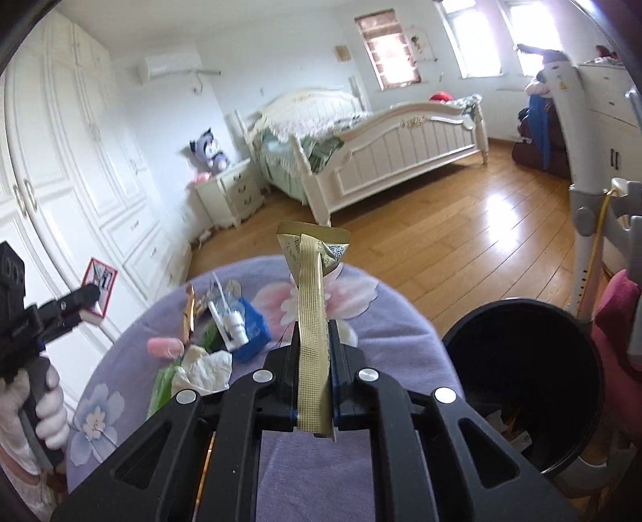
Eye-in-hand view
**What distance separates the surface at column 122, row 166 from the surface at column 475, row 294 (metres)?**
2.292 metres

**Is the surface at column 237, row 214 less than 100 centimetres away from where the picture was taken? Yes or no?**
no

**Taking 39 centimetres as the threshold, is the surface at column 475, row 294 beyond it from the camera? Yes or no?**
yes

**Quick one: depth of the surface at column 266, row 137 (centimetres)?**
283.5 centimetres

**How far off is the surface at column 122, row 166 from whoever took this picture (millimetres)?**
1304 millimetres

